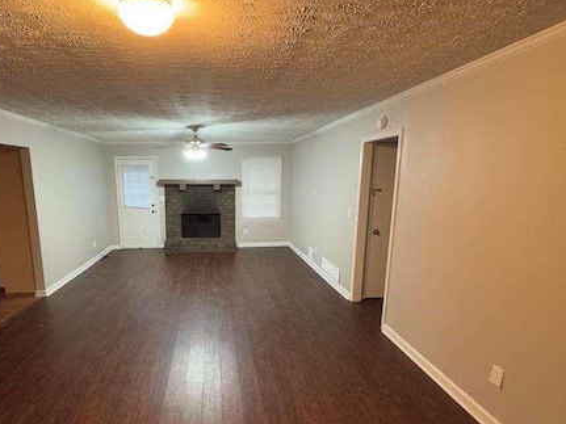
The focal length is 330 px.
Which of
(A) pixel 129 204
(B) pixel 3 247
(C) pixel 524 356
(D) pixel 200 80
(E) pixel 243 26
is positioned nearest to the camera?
(E) pixel 243 26

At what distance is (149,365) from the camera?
265 centimetres

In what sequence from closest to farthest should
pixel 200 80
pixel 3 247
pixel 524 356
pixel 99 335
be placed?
pixel 524 356 → pixel 200 80 → pixel 99 335 → pixel 3 247

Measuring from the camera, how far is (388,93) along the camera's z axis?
3401 mm

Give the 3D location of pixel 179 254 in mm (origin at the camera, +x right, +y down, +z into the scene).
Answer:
(-2251, 908, 6734)

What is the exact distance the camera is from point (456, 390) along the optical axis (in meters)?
2.56

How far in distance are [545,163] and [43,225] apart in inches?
200

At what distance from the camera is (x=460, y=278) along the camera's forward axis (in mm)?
2592

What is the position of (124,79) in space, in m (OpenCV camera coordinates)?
(-1.20, -0.97, 2.41)

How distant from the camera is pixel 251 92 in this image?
3004mm

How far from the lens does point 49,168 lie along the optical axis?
4345mm

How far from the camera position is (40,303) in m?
3.82

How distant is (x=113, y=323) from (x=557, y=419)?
3.67 meters

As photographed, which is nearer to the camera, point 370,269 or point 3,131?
point 3,131

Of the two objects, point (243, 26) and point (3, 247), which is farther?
point (3, 247)

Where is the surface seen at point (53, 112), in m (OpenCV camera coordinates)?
(-2.61, -1.12, 3.52)

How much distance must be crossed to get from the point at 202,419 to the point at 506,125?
2.67 metres

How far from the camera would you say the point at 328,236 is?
212 inches

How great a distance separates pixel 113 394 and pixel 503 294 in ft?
9.03

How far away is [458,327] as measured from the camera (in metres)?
2.58

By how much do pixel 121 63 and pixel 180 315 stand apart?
2725 mm

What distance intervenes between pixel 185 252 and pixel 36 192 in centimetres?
330
